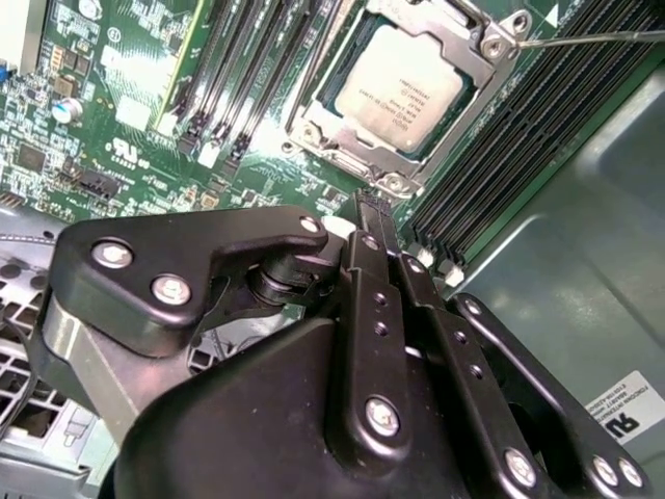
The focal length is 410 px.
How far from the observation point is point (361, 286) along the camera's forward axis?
0.10 meters

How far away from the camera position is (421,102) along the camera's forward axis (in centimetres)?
17.2

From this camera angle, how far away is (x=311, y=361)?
0.08 meters

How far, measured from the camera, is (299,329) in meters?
0.09

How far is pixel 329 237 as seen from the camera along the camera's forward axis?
0.414 ft

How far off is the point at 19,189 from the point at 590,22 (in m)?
0.27

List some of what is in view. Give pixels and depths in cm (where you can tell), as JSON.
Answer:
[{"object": "motherboard", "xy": [125, 114], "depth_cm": 18.2}, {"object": "lowered cpu cover", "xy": [483, 48], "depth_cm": 16.2}, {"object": "thin locking lever", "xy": [593, 38]}]

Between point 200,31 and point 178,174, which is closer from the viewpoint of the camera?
point 200,31

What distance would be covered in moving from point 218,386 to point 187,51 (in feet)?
0.41

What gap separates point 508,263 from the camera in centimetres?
20.8

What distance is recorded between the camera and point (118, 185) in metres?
0.20

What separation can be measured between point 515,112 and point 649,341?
106 millimetres

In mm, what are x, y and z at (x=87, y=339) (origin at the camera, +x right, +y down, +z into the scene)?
(-41, 16, 69)

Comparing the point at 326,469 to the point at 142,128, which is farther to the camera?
the point at 142,128

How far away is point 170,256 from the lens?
0.258 ft

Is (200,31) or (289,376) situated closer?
(289,376)

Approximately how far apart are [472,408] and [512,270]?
0.14 meters

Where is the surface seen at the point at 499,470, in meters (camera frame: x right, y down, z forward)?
(0.026, 0.035, 0.064)
